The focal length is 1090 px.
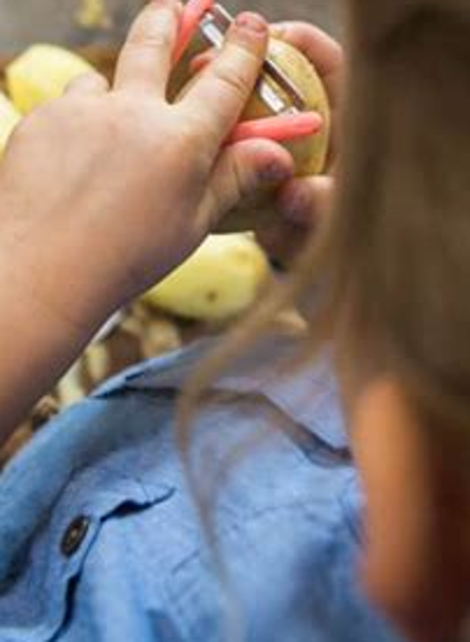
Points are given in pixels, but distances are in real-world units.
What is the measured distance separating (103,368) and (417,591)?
403mm

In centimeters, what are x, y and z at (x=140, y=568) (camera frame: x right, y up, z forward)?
(-4, -9, 42)

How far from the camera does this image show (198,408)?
1.60ft

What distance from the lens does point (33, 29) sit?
75cm

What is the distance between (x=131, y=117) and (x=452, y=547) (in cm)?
24

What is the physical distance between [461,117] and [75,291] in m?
0.24

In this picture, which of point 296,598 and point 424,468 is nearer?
point 424,468

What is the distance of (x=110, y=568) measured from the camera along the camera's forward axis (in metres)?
0.43

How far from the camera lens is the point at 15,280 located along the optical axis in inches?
17.0

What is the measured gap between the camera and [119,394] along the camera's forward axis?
55cm

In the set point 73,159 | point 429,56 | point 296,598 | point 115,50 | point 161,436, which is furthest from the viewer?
point 115,50

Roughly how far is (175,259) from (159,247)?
0.01 metres

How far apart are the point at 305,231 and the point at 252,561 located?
0.62ft

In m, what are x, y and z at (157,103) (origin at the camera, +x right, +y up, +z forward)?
(-0.03, 0.09, 0.44)

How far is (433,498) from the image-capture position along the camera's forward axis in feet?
0.83

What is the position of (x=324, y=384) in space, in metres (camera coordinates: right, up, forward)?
(0.04, -0.03, 0.49)

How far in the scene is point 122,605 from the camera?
1.33 feet

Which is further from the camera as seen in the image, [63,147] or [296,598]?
[63,147]

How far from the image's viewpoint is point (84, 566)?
0.44 metres

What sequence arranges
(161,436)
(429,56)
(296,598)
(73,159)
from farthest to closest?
(161,436)
(73,159)
(296,598)
(429,56)

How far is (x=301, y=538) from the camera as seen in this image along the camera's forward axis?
39cm

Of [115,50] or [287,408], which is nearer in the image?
[287,408]

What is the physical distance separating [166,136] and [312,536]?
161mm
